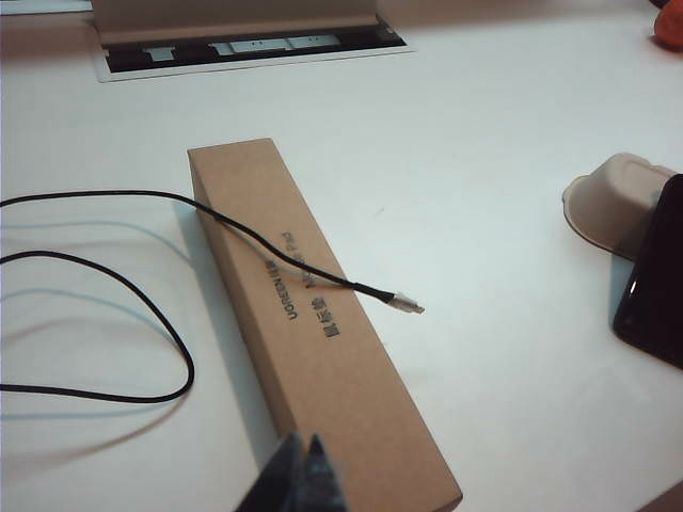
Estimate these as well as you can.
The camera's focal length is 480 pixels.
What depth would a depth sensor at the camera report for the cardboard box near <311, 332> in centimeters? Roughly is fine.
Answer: roughly 28 cm
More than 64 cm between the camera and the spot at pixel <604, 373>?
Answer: no
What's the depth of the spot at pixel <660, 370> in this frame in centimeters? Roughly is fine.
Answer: roughly 39 cm
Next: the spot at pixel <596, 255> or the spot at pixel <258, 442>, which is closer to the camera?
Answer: the spot at pixel <258, 442>
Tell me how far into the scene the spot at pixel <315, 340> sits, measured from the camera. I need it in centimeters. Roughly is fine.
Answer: roughly 28 cm
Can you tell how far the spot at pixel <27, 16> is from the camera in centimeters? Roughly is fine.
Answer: roughly 57 cm
